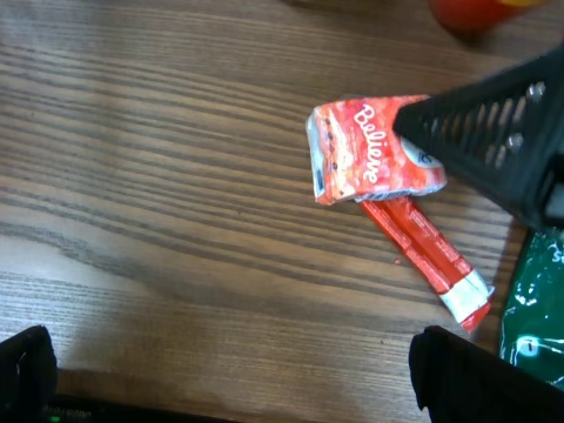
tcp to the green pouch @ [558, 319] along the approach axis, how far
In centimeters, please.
Approx. 12.0 centimeters.
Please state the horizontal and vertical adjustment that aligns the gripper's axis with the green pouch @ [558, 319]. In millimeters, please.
Right: 208 millimeters and down: 98 millimeters.
